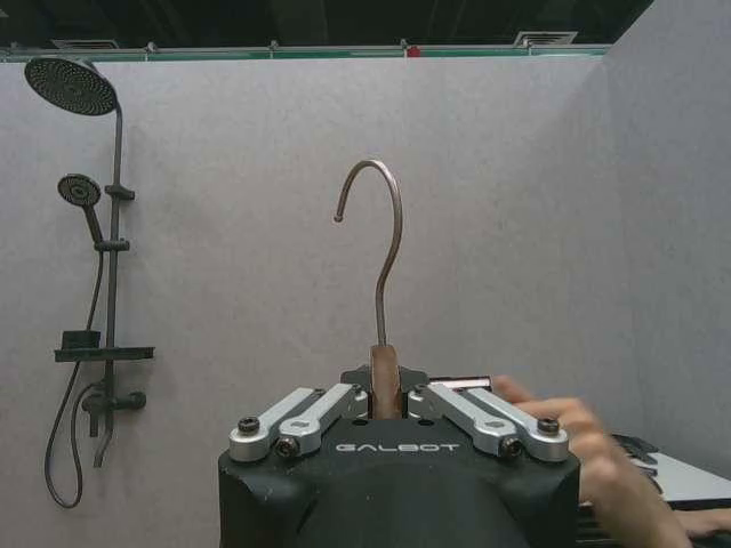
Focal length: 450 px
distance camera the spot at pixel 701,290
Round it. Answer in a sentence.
The picture puts the spot at pixel 701,290 at a depth of 1.3m.
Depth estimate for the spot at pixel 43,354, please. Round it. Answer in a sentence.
By my estimate, the spot at pixel 43,354 is 1.5m from the camera.
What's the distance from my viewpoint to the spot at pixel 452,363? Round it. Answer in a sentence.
By my estimate, the spot at pixel 452,363 is 1.5m from the camera.
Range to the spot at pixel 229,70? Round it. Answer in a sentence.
The distance from the camera to the spot at pixel 229,70 is 1.6m.
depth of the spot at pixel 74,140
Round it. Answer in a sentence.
The z-distance from the camera to the spot at pixel 74,140 is 1.6m.
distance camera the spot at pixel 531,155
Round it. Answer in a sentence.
The depth of the spot at pixel 531,155 is 1.6m.
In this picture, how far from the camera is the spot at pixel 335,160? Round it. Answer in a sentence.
Measured from the camera, the spot at pixel 335,160 is 1.6m away.
